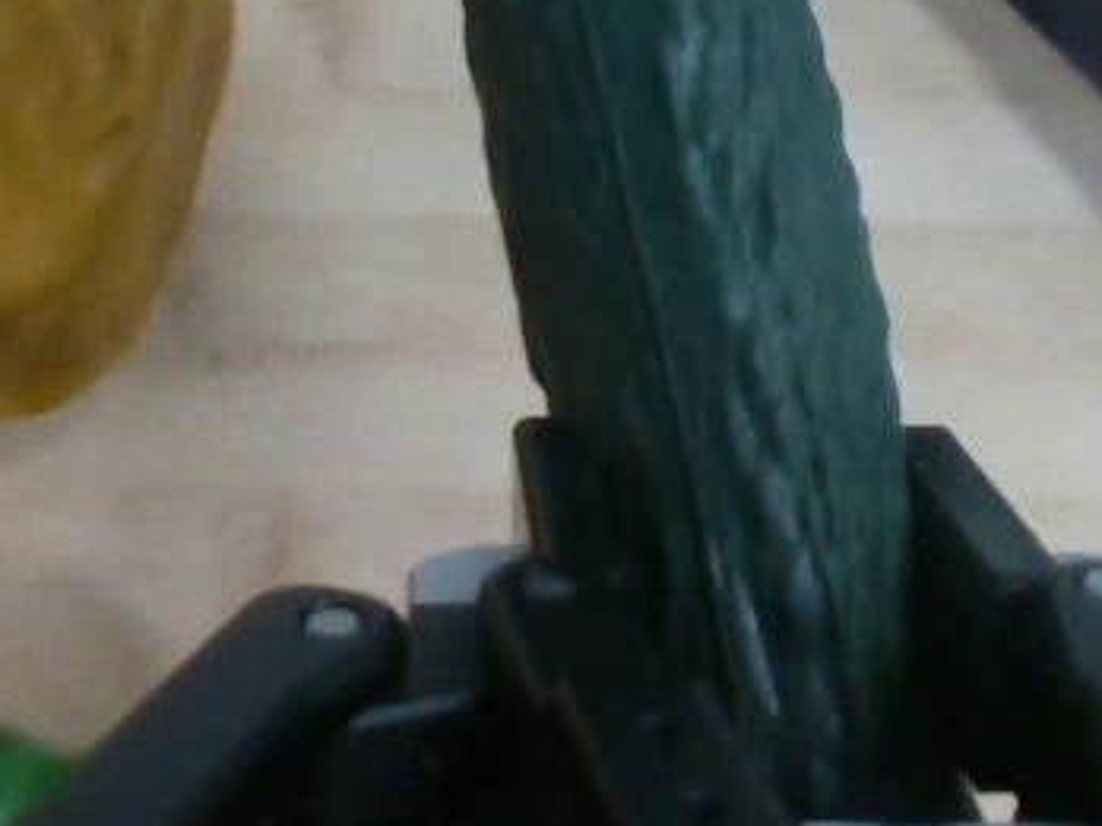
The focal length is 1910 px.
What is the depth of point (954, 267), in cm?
34.3
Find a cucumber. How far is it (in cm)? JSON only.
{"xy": [660, 106], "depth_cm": 15.1}
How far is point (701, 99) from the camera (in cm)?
15.0
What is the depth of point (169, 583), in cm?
31.2
